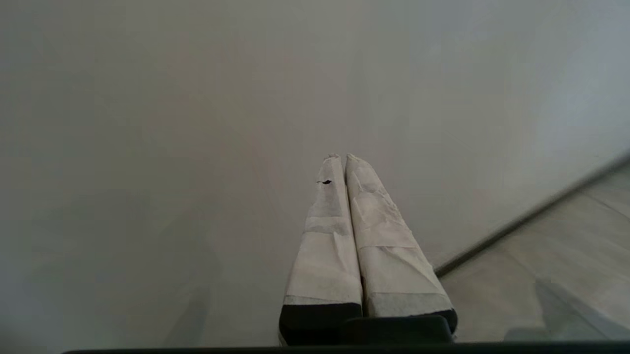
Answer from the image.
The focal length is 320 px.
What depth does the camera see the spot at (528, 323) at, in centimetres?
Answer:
72.5 centimetres or so.
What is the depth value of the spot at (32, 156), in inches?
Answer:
It's roughly 11.4 inches from the lens.
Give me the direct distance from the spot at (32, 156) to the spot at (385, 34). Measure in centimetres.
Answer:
That's roughly 38.0 centimetres.
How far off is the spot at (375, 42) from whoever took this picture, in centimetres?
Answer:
37.7 centimetres, roughly.
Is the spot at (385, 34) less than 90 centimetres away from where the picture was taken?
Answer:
Yes
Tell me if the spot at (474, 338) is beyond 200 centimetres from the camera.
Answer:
No
